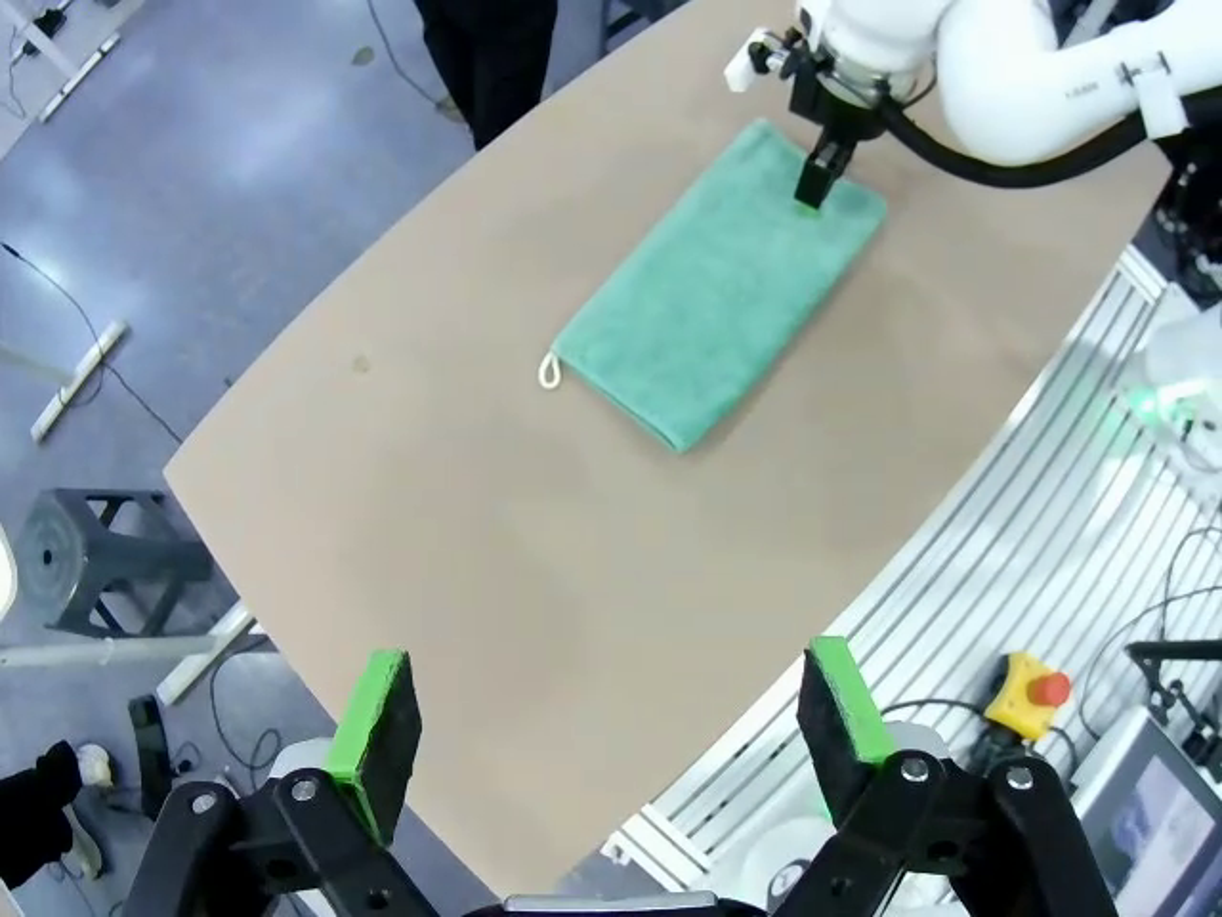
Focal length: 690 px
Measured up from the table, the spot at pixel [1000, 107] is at 290mm.
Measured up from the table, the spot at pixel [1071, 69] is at 337mm.
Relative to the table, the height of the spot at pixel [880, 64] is 227mm.
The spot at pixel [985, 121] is 272mm above the table.
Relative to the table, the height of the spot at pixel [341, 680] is 0mm.
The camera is 619mm above the table.
